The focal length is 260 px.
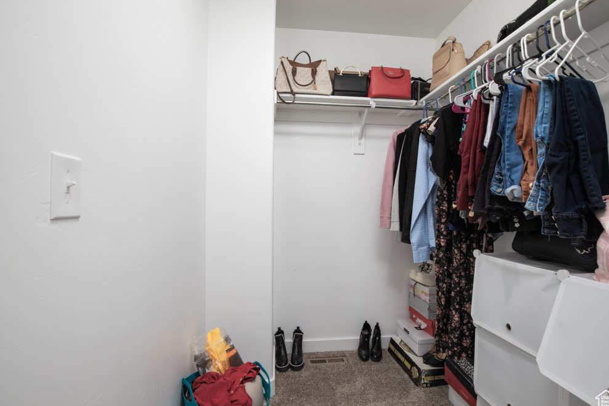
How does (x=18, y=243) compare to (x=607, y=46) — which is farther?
(x=607, y=46)

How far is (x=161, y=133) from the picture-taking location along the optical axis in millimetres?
933

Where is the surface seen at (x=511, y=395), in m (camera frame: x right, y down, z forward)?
(0.85, 0.79, 1.08)

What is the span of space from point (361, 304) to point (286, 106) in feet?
5.37

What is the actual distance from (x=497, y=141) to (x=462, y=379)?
123 centimetres

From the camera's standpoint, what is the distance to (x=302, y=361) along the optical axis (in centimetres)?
184

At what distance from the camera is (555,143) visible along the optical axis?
2.78 ft

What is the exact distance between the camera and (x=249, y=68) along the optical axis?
1467mm

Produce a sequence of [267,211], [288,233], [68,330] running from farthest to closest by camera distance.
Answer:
[288,233]
[267,211]
[68,330]

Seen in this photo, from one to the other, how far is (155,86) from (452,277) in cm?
171

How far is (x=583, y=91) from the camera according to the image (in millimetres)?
877

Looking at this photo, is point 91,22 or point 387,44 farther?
point 387,44

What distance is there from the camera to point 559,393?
2.87 feet

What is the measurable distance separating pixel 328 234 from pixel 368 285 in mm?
524

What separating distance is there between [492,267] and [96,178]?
58.1 inches

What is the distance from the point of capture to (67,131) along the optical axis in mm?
527

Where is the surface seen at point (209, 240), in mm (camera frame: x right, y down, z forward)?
(-520, 206, 1445)

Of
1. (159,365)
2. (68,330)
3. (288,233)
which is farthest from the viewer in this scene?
(288,233)

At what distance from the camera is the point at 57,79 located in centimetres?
50

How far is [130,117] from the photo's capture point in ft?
2.45

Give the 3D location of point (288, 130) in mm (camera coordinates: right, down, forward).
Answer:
(-126, -557, 2029)

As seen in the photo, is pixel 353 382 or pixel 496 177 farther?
pixel 353 382

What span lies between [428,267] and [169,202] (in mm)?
1848
